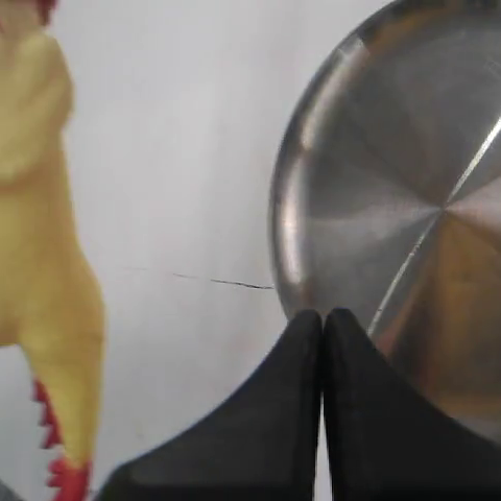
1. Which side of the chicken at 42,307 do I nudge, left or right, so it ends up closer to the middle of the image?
Left.
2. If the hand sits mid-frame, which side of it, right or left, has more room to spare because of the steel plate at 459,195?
Left.
